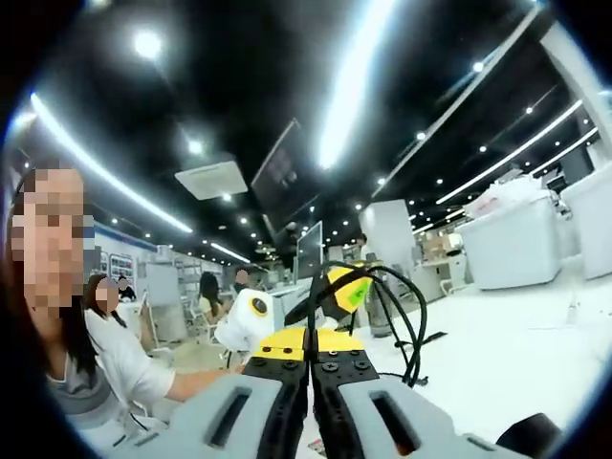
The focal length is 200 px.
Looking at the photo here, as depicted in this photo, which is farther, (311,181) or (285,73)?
(285,73)

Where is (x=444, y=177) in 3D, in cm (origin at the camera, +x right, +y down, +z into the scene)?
(325.1, -133.2, 427.9)

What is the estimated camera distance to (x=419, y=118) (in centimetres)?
254.2

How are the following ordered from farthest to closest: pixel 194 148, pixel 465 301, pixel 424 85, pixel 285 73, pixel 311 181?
pixel 194 148, pixel 424 85, pixel 285 73, pixel 311 181, pixel 465 301

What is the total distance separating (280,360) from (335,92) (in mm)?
2576

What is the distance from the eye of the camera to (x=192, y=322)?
301.4 cm

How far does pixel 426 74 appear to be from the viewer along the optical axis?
170.5cm

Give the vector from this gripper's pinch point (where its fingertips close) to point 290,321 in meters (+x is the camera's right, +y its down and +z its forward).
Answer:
(-0.048, 0.076, 0.138)

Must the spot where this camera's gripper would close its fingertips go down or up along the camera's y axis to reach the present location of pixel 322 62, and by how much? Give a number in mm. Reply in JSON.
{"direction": "up", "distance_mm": 1824}

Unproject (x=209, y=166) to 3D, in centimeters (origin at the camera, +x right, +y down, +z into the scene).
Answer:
(-158.5, -93.7, 261.0)

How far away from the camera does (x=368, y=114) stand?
99.34 inches

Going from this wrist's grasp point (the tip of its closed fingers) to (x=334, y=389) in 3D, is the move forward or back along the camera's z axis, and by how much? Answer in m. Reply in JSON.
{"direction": "back", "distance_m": 0.075}

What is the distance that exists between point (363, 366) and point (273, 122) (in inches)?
107.06

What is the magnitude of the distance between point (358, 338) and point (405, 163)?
411.9 centimetres

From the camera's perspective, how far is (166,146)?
2129mm

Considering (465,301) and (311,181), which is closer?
(465,301)

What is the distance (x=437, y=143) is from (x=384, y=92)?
179.5 centimetres

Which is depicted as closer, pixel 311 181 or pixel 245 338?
pixel 245 338

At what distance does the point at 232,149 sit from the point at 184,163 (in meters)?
0.869

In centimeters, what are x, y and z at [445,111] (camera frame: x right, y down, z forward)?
(203.0, -186.7, 229.8)

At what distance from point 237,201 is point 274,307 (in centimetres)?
406.3

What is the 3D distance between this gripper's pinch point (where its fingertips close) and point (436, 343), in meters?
0.376

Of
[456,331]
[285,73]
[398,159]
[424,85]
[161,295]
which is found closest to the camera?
[456,331]

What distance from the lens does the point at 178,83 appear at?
1.368 m

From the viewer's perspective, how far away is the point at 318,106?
7.173 feet

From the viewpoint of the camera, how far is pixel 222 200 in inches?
149.75

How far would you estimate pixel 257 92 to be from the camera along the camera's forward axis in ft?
6.008
